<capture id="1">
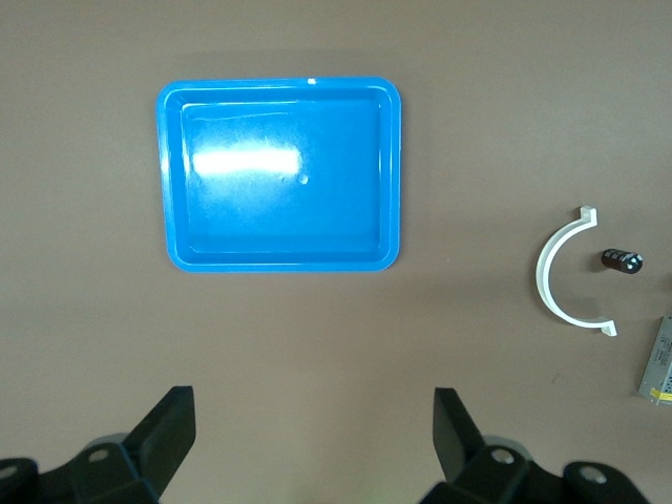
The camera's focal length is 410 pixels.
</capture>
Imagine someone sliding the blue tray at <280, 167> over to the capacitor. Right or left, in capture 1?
right
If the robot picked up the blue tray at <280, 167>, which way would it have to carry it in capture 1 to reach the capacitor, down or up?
down
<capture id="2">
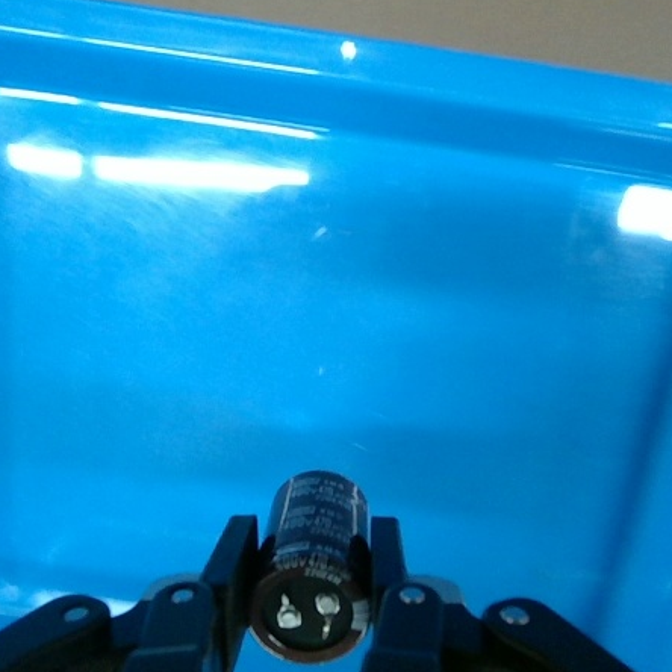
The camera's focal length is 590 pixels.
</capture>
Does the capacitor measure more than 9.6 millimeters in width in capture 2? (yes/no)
Yes.
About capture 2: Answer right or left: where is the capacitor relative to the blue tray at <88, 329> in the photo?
right
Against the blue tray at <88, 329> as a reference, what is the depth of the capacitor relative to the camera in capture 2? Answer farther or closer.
closer
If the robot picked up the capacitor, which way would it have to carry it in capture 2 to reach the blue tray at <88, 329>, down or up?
up
